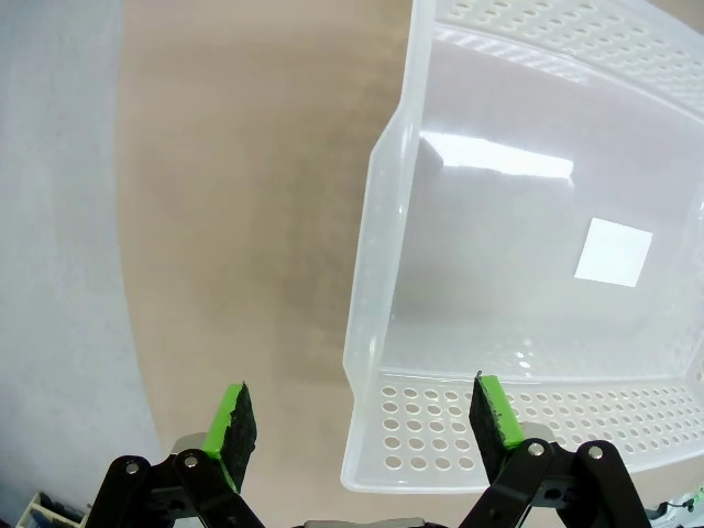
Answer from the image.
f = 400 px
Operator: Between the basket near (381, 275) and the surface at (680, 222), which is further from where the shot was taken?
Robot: surface at (680, 222)
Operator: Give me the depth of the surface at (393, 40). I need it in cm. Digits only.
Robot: 15.6
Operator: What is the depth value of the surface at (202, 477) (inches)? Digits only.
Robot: 3.2
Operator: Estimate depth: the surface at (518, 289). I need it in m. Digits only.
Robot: 0.202
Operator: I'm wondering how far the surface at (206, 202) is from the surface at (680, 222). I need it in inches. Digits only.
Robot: 10.8
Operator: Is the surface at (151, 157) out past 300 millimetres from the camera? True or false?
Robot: False.
